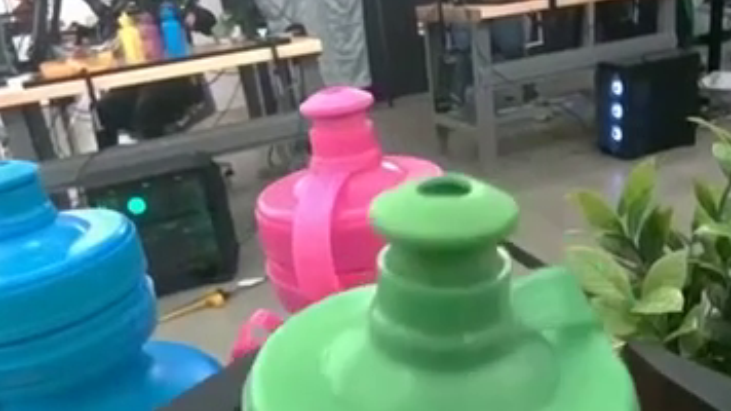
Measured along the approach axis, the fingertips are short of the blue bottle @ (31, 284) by 2.7 cm.
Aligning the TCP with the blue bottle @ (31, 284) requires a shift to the left.
